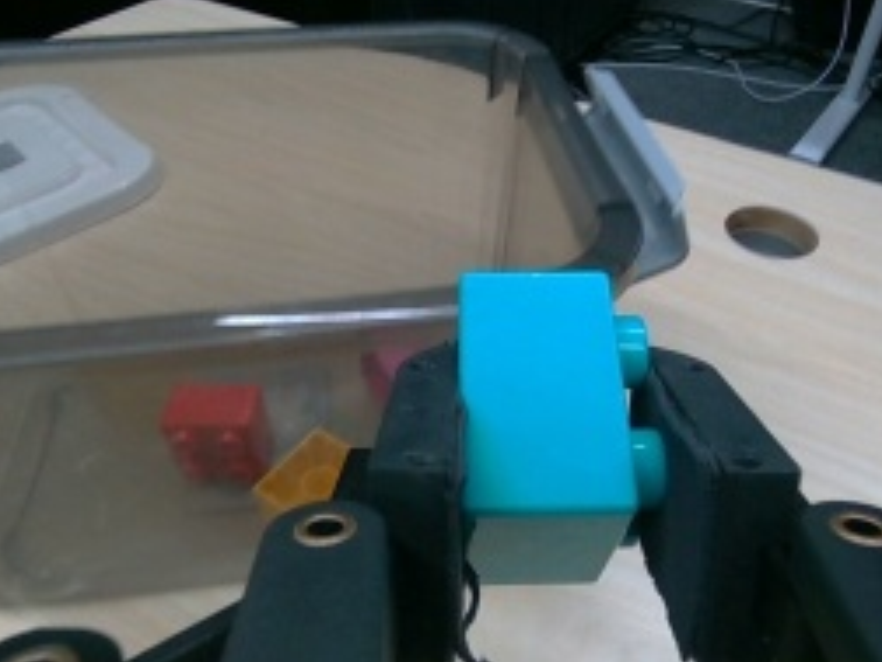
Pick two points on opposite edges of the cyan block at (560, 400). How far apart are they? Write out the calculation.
True size ≈ 4.2 cm
Edges: (556, 271), (566, 583)
Size in pixels = sqrt((566 - 556)^2 + (583 - 271)^2) = 312 px
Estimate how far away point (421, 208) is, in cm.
31.7
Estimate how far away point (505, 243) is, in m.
0.301
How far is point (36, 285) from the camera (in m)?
0.307
